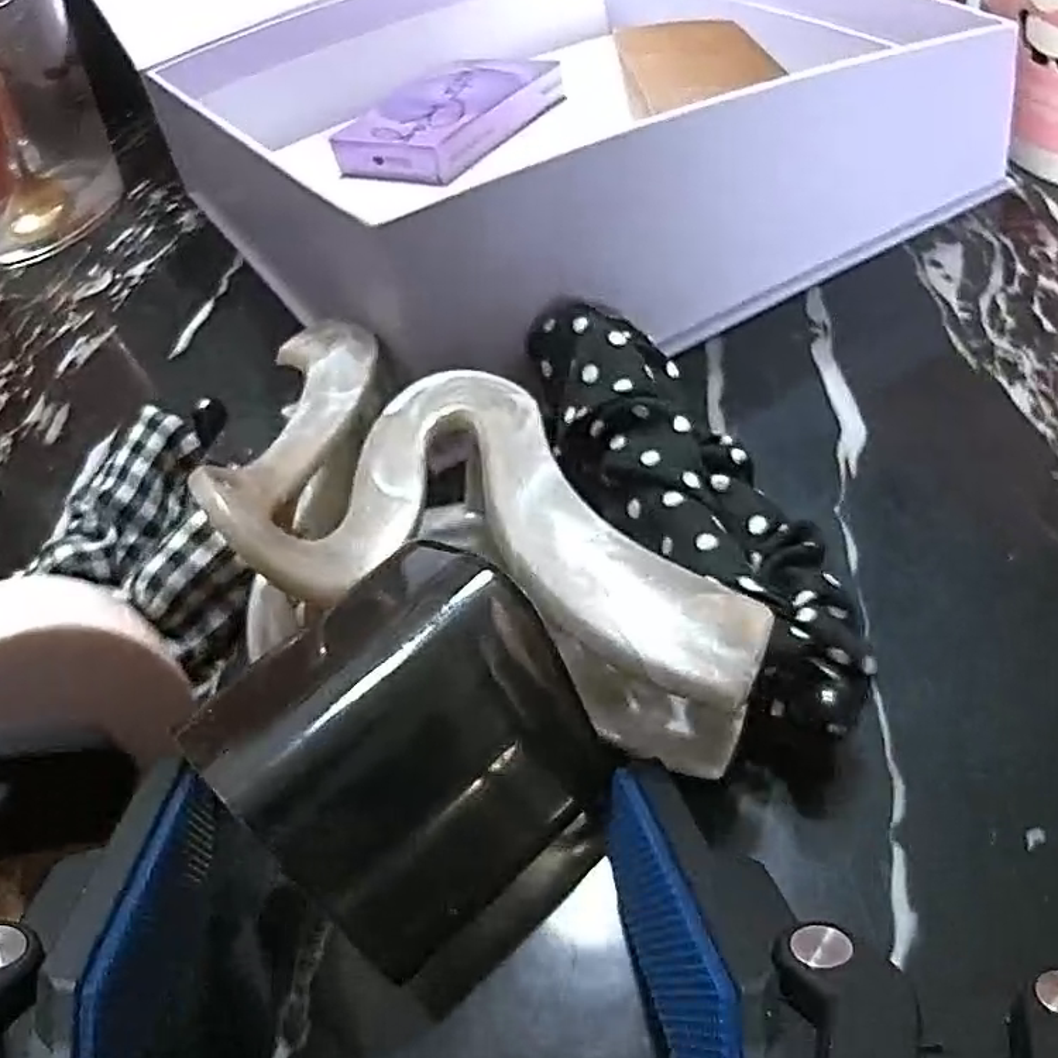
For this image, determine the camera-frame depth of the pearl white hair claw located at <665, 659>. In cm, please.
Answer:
approximately 10.5cm
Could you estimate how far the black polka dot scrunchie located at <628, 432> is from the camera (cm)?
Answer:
approximately 14.0cm
